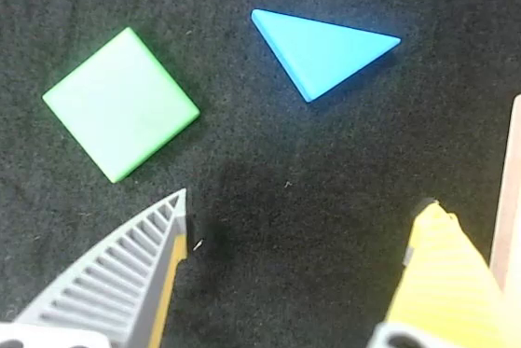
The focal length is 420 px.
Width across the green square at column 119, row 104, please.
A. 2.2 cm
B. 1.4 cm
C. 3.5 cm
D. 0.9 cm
C
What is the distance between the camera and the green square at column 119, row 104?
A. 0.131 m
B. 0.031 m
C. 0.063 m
A
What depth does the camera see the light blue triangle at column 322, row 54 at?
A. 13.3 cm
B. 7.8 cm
A
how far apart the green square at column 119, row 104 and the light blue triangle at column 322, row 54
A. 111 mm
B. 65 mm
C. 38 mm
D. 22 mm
B
